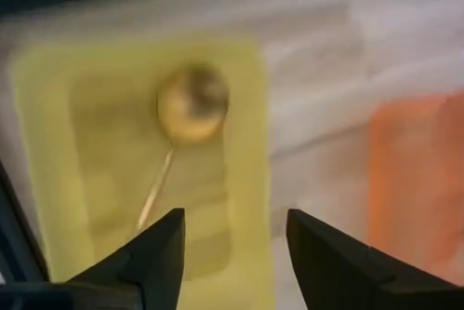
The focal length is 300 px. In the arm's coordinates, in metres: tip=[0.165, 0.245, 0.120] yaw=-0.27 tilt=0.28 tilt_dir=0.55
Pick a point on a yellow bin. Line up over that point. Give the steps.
Yellow bin: at (40, 138)
Spot straight below the gripper: (192, 170)
Gap right in the picture ≈ -0.105 m
Gap up in the picture ≈ 0.025 m
Picture right, in the arm's axes = (cos(yaw), sin(yaw)) = (cos(-0.27), sin(-0.27)) = (0.964, -0.267)
Picture up, in the arm's axes = (-sin(yaw), cos(yaw)) = (0.267, 0.964)
Move = gap right · picture right + gap up · picture up = -0.105 · (0.964, -0.267) + 0.025 · (0.267, 0.964) = (-0.095, 0.052) m
Goal = tip + move = (0.165, 0.245) + (-0.095, 0.052) = (0.070, 0.297) m
Length of the move = √((-0.095)² + 0.052²) = 0.108 m
Lined up to begin with (within 0.02 m)? 0.108 ≥ 0.02, so no
